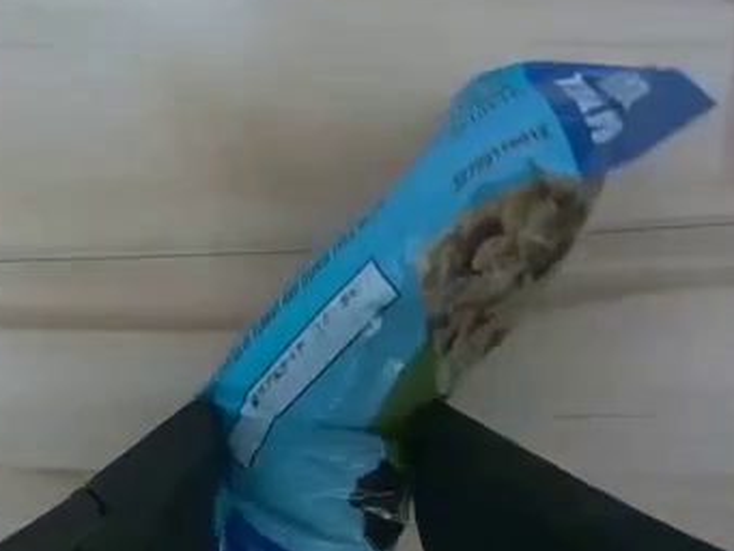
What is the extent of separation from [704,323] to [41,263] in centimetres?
9.9

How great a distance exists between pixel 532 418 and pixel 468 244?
0.136 ft

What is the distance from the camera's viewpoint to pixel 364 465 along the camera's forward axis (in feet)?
0.291

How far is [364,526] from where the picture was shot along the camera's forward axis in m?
0.089

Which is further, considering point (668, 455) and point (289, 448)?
point (668, 455)

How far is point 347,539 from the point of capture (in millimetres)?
89

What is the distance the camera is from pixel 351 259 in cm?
8.6

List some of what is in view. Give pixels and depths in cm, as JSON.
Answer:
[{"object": "blue granola bar", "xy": [416, 326], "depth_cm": 8.5}]

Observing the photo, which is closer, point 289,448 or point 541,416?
point 289,448

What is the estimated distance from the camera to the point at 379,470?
8.9 centimetres

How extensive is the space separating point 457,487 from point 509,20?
0.203ft

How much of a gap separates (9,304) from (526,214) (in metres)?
0.076

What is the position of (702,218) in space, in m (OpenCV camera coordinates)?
(0.046, -0.008, 0.107)

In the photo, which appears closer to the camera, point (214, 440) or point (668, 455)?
point (214, 440)

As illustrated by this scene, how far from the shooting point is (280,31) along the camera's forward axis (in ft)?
0.321

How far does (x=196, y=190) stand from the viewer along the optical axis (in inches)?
3.96

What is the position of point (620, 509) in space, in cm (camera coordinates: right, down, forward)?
(2.5, 2.4, 7.5)

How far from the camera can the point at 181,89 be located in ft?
0.322
